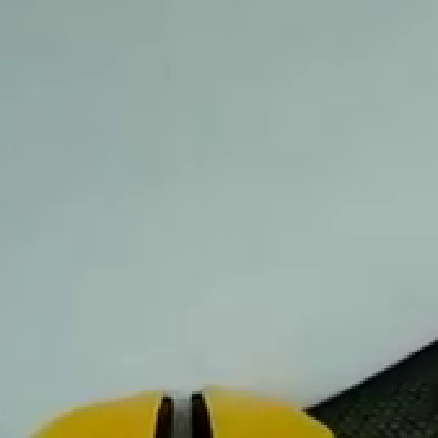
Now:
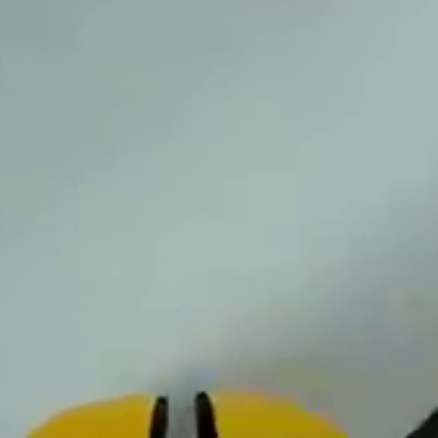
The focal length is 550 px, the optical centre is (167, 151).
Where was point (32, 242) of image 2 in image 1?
[151, 80]
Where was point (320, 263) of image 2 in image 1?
[407, 148]
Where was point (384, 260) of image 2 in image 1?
out of view
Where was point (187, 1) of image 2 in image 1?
out of view
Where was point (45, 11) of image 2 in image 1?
out of view
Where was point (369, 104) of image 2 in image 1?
out of view
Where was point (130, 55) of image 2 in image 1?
out of view
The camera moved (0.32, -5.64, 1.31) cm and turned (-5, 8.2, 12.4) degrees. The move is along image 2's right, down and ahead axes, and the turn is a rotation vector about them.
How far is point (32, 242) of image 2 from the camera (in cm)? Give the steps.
Same point in image 1: (151, 80)
Lens distortion: too large to triangulate
Depth: about 14.7 cm
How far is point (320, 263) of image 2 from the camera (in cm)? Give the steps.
Same point in image 1: (407, 148)
Lens distortion: too large to triangulate
Depth: about 14.2 cm
